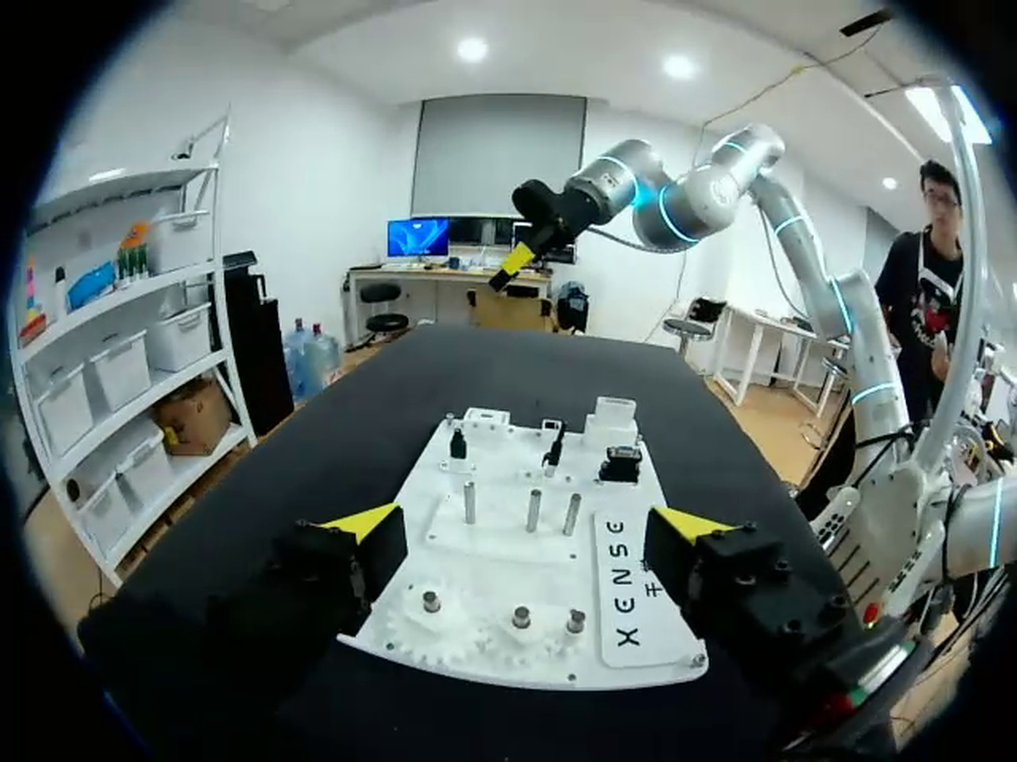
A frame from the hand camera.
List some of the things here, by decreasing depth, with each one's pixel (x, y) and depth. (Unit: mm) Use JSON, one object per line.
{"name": "computer monitor", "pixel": [428, 237], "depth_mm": 2717}
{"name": "black office chair", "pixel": [701, 318], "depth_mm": 2084}
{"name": "black office chair", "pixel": [390, 324], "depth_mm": 1991}
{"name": "white assembly board", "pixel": [514, 573], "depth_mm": 214}
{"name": "white plastic gear", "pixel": [450, 635], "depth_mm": 153}

